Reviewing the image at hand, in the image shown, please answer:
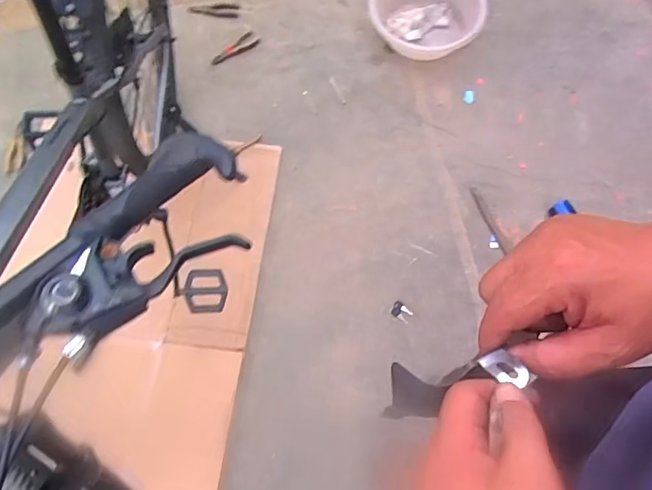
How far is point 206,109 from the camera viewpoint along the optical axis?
4.481 feet

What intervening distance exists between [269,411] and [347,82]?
3.110 ft

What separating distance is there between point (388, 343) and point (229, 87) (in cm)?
85.8

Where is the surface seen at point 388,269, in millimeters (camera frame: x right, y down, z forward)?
(162, 63, 1240)

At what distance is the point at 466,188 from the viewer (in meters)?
1.300

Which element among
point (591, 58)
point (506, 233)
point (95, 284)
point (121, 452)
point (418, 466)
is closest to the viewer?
point (95, 284)

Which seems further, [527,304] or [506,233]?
[506,233]

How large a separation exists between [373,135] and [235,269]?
1.818 feet

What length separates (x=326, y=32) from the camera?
145.3cm

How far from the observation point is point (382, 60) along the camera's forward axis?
1.418 m

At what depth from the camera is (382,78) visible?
1.419 m

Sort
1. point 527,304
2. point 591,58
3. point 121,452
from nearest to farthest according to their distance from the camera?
point 527,304, point 121,452, point 591,58

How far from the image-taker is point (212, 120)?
4.461 feet

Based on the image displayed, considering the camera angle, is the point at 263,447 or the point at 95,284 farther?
the point at 263,447

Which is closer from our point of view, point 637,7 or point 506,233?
point 506,233

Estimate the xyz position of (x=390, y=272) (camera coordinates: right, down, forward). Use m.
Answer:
(0.169, 0.072, 1.238)

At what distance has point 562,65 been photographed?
1.404 meters

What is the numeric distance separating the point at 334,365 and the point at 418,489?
1.125 feet

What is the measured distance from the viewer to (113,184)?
89.2cm

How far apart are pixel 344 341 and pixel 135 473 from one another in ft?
1.803

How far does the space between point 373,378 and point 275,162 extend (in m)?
0.626

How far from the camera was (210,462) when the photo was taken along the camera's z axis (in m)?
1.092

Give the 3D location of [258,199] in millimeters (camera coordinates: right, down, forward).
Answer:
(-183, -123, 1306)
